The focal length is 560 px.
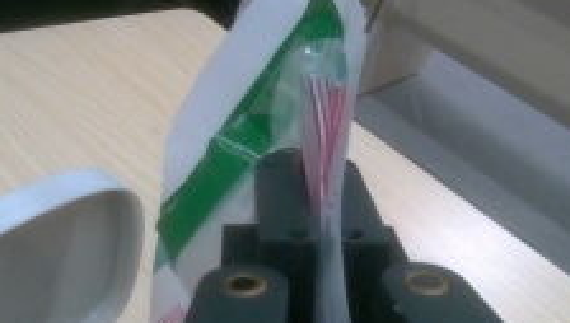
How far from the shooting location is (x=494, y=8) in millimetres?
1632

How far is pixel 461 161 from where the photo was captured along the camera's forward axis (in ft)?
6.37

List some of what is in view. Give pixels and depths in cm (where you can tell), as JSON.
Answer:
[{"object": "bag", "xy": [271, 105]}, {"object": "open lid", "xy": [16, 281], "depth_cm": 14.3}]

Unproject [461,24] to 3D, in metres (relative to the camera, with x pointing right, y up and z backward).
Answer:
(0.531, 0.417, -1.707)

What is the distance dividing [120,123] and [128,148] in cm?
3.4

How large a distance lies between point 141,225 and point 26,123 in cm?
30.6

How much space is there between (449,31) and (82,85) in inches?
57.72

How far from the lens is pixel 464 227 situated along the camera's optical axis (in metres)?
0.52

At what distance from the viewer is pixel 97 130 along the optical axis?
0.45 metres

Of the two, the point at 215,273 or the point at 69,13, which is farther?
the point at 69,13

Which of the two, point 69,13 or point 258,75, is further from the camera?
point 69,13

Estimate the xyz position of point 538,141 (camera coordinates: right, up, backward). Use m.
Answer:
(0.995, 0.081, -2.253)

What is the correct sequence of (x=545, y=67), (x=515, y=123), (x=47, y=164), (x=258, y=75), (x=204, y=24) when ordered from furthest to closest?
(x=515, y=123) > (x=545, y=67) > (x=204, y=24) > (x=47, y=164) > (x=258, y=75)

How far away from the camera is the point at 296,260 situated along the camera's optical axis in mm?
81

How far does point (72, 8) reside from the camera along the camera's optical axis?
1140 millimetres

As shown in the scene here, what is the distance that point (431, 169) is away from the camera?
1.84 metres

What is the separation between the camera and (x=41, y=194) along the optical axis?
0.14 m

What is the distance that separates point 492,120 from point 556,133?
1.043ft
